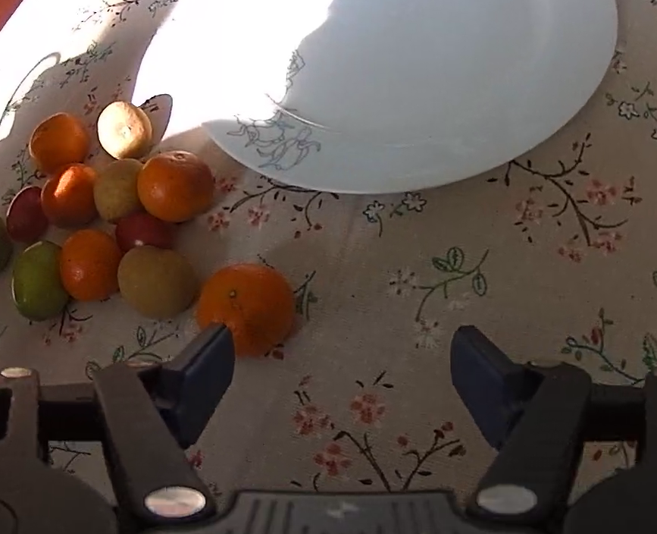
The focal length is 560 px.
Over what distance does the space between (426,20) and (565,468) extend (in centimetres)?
22.1

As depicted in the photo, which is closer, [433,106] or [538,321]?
[538,321]

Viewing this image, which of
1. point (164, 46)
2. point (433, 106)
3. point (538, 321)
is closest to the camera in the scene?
point (538, 321)

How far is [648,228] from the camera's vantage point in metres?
0.175

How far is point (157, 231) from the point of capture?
0.218m

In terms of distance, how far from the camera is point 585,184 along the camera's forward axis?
18.9 cm

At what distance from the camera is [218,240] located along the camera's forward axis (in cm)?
22.0

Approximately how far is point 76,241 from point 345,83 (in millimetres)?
130

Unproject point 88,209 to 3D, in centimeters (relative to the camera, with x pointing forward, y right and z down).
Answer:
(23.3, -10.6, -2.3)

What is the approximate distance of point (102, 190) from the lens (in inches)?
8.79

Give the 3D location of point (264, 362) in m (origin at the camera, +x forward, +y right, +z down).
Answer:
(0.192, -0.022, 0.033)

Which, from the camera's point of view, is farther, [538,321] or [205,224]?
[205,224]

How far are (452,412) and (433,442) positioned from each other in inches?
0.44

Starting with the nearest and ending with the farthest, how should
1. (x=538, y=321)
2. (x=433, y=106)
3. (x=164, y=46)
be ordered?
(x=538, y=321)
(x=433, y=106)
(x=164, y=46)

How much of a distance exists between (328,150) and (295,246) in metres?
0.038

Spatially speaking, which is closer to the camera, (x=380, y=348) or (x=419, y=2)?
(x=380, y=348)

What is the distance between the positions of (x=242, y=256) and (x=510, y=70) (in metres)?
0.130

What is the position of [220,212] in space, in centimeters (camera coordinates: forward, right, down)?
(22.6, -4.4, -2.2)

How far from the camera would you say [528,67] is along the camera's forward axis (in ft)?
0.680

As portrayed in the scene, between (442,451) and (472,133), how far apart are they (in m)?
0.112

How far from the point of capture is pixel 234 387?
0.626ft

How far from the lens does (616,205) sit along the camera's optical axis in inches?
7.19

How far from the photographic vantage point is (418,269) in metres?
0.193
